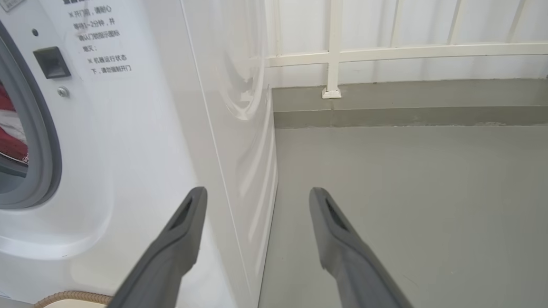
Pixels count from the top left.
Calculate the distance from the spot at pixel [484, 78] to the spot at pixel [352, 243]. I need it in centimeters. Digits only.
144.0
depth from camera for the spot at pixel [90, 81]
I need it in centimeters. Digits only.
16.8
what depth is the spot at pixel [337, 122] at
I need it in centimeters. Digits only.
106.1
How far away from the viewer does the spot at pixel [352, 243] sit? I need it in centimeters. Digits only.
7.9
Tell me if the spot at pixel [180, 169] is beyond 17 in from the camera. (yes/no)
no
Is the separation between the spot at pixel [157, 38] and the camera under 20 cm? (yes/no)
yes
